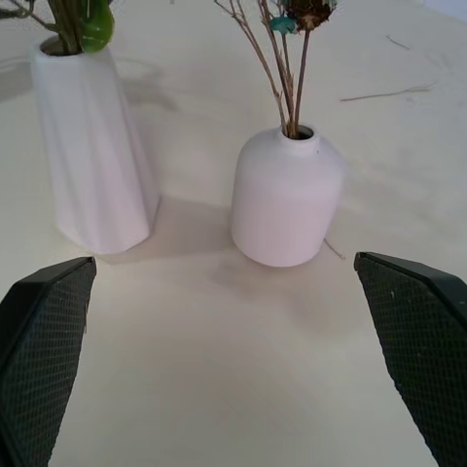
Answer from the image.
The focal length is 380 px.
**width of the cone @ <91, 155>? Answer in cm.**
Roughly 5.9 cm

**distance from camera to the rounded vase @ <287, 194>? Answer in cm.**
Roughly 22.0 cm

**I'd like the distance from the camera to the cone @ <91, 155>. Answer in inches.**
Roughly 8.7 in

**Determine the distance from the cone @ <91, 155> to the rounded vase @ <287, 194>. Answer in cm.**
Roughly 11.5 cm

